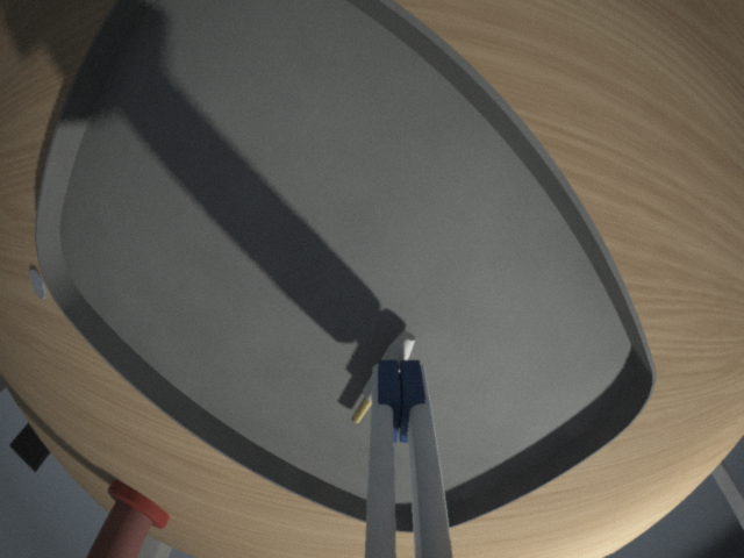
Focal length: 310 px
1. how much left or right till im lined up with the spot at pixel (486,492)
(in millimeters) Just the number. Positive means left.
-63
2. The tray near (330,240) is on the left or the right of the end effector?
left
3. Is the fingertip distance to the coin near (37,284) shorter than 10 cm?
No.
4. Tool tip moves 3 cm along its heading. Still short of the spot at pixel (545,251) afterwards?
No.
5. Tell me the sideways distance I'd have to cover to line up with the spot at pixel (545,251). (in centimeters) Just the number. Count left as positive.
-5
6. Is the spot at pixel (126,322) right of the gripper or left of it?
left
